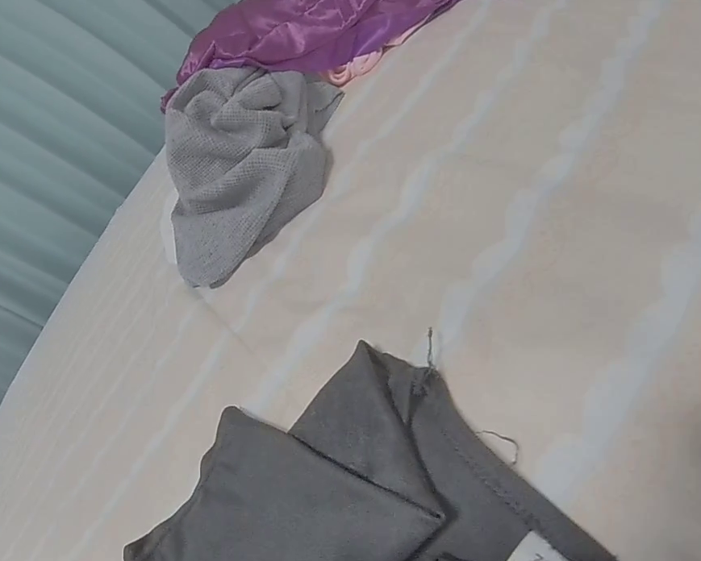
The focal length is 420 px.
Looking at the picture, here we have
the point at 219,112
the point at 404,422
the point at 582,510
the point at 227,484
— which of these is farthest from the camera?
the point at 219,112

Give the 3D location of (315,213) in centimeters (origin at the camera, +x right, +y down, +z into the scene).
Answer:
(-2.5, -5.0, 31.8)

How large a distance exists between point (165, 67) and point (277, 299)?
4.721ft

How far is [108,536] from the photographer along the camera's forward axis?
9.60 inches

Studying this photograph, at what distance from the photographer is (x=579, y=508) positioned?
116mm

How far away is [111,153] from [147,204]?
73.2 cm

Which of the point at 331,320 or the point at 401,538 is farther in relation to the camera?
the point at 331,320

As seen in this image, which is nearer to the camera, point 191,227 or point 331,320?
point 331,320

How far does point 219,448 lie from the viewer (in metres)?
0.217

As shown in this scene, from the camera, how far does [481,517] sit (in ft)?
0.410

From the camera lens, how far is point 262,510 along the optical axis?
17.1 centimetres

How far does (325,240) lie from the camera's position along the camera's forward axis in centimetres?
28.9

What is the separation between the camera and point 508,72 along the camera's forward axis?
27.9 centimetres

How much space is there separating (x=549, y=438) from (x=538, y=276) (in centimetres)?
6.9

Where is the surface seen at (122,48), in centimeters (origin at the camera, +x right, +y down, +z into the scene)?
(-70.1, -83.3, 125.5)

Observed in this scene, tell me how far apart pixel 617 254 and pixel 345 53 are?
14.32 inches

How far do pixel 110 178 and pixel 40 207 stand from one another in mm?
270

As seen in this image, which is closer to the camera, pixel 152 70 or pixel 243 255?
pixel 243 255

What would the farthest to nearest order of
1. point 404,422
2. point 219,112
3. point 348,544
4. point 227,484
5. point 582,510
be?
point 219,112 → point 227,484 → point 404,422 → point 348,544 → point 582,510

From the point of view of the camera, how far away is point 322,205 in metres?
0.320

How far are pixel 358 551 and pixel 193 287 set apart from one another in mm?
317

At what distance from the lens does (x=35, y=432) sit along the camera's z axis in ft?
1.765

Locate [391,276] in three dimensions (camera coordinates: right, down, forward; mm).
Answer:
(22, -3, 230)
